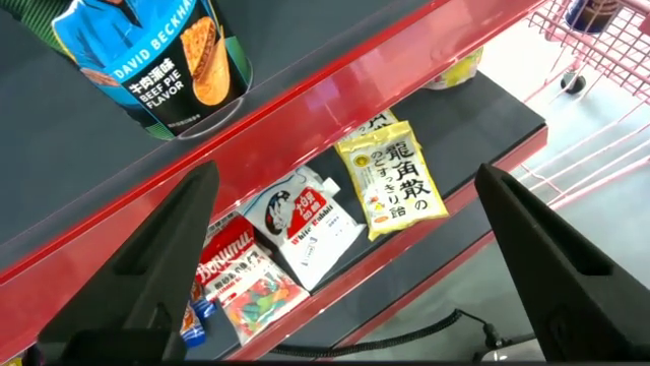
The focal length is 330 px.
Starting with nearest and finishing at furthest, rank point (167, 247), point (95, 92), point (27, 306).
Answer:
point (167, 247), point (27, 306), point (95, 92)

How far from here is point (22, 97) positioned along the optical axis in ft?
0.689

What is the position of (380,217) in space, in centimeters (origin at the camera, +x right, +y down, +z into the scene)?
(9.1, 4.3, 54.2)

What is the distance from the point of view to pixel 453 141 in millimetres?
602

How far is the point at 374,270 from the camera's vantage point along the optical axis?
576 millimetres

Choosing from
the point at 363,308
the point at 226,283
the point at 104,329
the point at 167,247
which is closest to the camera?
the point at 104,329

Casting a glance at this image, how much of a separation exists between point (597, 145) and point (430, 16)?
126.2 centimetres

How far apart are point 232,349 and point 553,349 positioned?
1.722ft

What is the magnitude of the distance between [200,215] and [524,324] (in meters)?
1.078

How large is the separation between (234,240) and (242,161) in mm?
391

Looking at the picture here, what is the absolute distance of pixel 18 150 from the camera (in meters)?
0.188

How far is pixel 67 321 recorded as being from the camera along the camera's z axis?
2.63 inches

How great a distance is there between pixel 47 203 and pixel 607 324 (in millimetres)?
220

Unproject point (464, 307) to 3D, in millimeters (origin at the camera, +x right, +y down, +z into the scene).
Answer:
(401, 335, 951)

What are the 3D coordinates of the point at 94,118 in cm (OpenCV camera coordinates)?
(-13.0, -4.1, 18.7)

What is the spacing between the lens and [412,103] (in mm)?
653

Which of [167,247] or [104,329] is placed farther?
[167,247]

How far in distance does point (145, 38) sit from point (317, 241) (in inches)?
17.53

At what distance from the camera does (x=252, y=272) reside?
52.8 cm

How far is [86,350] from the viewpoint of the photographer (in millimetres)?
62

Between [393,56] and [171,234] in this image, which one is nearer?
[171,234]

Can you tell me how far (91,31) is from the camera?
0.368ft

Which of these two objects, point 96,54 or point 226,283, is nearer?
point 96,54
